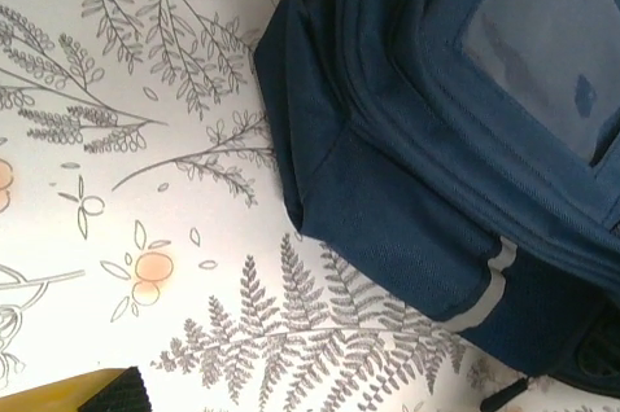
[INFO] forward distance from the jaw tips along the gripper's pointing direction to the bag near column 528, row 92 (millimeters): 112
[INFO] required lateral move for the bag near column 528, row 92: right
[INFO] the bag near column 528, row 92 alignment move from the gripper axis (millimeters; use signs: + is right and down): [50, -29]
